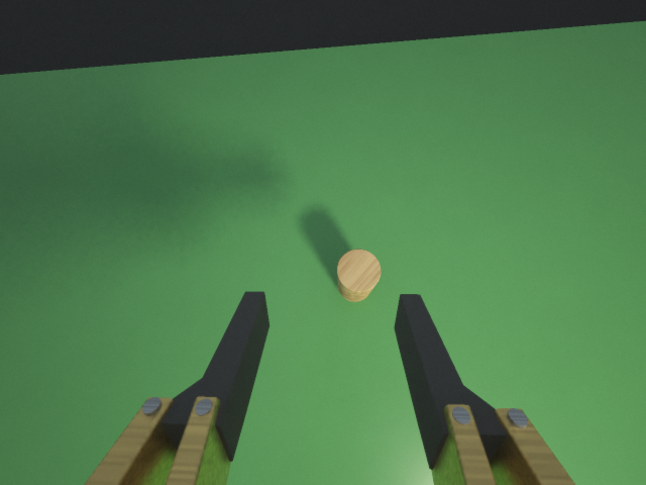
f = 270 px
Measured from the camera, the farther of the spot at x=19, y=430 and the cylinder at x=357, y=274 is the spot at x=19, y=430.
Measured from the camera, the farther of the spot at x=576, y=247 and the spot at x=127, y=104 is the spot at x=127, y=104.
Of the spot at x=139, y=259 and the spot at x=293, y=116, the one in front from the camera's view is the spot at x=139, y=259.
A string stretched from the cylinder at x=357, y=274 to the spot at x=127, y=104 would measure 16.6 inches.
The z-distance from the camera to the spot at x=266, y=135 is 14.1 inches.
